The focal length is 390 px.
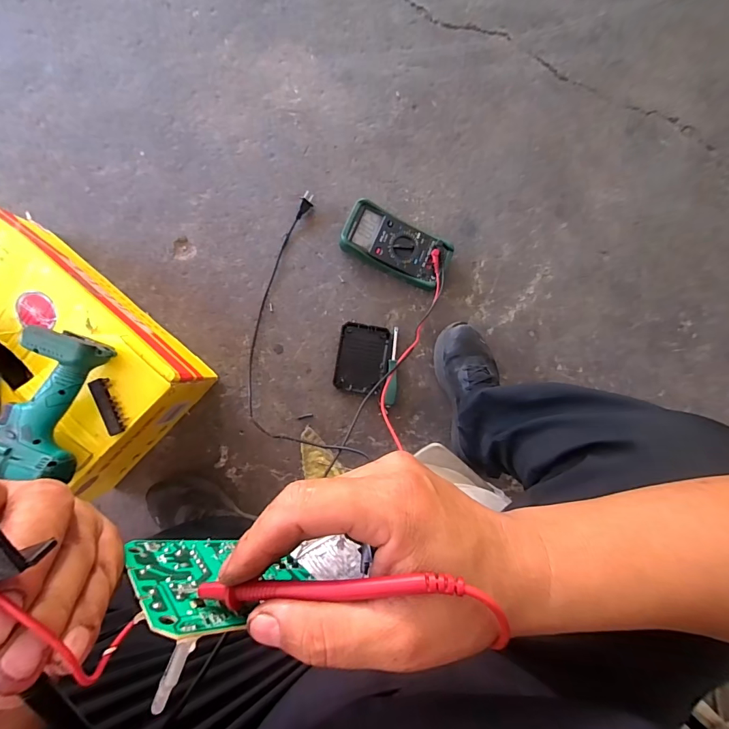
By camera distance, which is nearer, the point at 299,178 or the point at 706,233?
the point at 299,178

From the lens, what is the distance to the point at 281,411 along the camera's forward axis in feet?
2.366

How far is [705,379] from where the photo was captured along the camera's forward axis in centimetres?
78.5

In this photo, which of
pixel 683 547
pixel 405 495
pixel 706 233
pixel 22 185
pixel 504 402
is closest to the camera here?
pixel 405 495

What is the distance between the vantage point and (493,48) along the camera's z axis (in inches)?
30.04

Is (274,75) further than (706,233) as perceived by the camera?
No

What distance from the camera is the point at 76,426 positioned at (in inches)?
19.59

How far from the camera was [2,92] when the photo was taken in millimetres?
686

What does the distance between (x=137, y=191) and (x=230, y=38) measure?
338 millimetres

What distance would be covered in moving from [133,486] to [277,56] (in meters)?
0.840

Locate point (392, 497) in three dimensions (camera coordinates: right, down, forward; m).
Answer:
(0.011, 0.054, 0.158)

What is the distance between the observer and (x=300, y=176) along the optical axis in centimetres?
72.8

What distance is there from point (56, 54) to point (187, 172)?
30.2 cm

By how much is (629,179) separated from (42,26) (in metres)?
1.140

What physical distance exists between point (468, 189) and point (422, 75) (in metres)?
0.236

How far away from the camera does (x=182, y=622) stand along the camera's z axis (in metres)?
0.161

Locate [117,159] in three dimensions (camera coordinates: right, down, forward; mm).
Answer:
(-446, -370, 698)

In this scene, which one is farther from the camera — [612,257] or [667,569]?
[612,257]

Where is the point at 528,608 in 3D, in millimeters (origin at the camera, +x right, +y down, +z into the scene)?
(72, 107, 169)

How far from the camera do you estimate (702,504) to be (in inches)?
7.60

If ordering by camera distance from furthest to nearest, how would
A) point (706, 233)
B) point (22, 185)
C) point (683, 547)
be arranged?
point (706, 233) > point (22, 185) > point (683, 547)

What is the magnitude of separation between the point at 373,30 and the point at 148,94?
437 mm

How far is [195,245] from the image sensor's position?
708mm
